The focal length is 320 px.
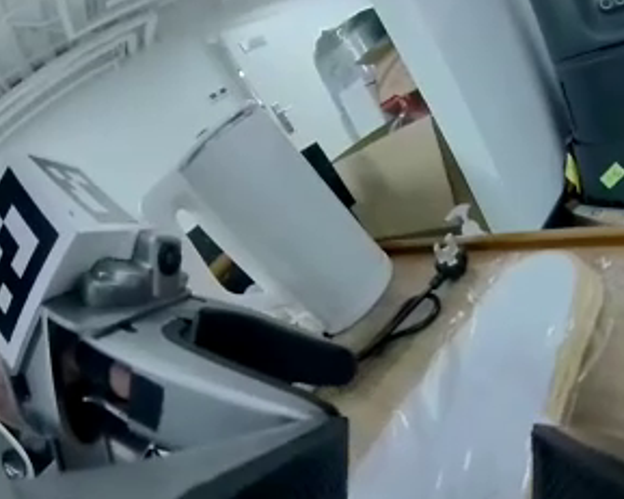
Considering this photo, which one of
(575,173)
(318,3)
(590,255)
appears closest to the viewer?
(590,255)

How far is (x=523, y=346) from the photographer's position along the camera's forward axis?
15.2cm

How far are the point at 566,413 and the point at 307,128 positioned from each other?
3592mm

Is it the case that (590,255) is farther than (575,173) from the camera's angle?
No

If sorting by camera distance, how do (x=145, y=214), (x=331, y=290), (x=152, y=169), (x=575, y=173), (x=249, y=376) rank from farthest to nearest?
(x=152, y=169) > (x=575, y=173) > (x=331, y=290) > (x=145, y=214) > (x=249, y=376)

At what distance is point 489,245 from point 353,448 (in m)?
0.226

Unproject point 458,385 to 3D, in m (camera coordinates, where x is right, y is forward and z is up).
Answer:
(0.080, 0.166, -0.080)

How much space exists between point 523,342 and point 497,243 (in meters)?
0.149

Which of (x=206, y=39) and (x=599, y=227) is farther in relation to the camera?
(x=206, y=39)

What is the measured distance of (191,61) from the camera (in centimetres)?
311.2

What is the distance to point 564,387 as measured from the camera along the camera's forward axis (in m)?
0.122

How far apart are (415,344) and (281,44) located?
12.674ft

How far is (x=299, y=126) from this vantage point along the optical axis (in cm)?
342.4

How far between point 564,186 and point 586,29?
488mm

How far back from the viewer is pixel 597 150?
1.584 feet

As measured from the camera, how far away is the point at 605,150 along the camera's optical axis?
1.512ft

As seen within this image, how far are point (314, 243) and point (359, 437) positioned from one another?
21.0cm

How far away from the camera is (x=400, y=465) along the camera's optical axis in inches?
5.86

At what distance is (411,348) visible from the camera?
27.5 cm

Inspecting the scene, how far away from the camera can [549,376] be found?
126mm

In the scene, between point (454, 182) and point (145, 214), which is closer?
point (145, 214)

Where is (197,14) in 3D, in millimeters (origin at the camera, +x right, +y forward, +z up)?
(-1302, 3091, 2299)

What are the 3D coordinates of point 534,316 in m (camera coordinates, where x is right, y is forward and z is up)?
(0.133, 0.166, -0.042)
